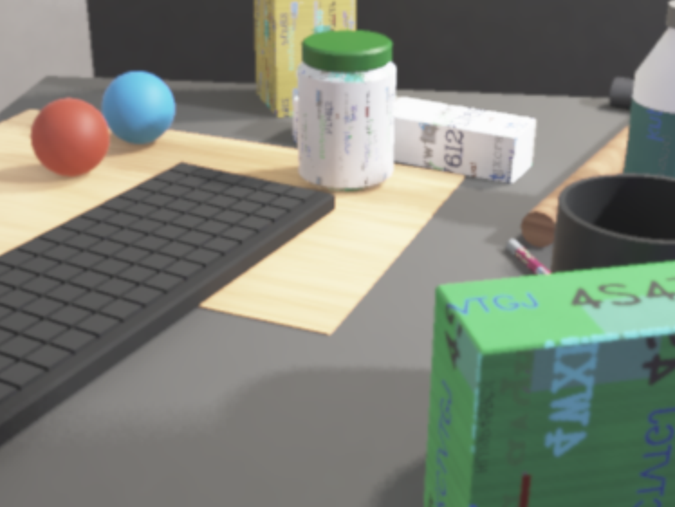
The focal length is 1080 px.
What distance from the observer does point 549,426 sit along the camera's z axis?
0.884 ft

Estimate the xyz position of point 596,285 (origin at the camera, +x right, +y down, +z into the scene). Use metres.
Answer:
(0.069, 0.009, 0.286)

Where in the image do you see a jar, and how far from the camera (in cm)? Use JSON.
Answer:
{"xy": [345, 110], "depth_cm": 74.5}

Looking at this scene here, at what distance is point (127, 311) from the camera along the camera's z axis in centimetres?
57.8

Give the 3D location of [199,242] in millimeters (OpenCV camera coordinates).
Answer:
(-84, -7, 657)

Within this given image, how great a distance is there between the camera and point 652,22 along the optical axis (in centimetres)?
111.8

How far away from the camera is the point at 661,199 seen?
512 mm

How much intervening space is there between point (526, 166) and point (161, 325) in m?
0.350

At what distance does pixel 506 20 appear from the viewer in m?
1.135

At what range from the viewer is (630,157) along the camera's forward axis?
700mm

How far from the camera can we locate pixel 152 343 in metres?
0.583

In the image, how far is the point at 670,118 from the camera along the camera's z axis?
0.668m

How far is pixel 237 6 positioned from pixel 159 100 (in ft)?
1.167

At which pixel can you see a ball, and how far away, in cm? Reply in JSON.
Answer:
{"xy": [138, 107], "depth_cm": 83.1}
